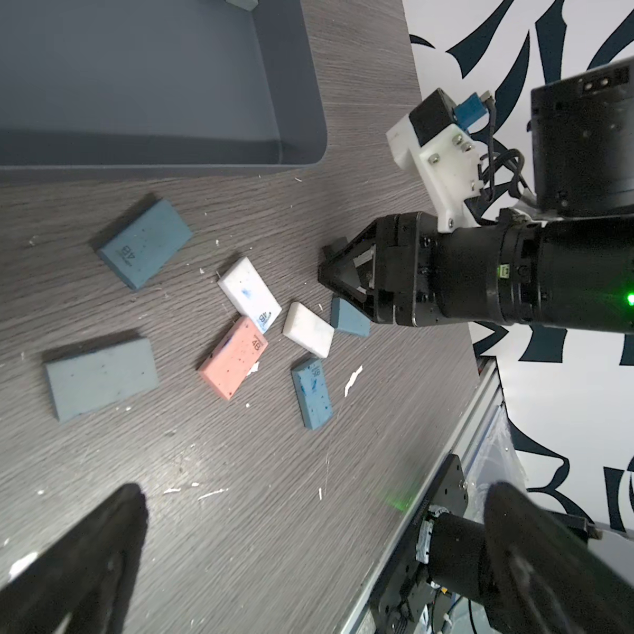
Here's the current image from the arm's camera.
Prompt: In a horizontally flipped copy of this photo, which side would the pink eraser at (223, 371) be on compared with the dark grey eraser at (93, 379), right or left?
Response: left

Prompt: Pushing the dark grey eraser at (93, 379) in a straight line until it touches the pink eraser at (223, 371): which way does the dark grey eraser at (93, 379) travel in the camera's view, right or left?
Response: right

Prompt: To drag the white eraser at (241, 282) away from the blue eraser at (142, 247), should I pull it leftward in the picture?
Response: no

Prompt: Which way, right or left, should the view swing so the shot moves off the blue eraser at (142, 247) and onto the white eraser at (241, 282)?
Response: right

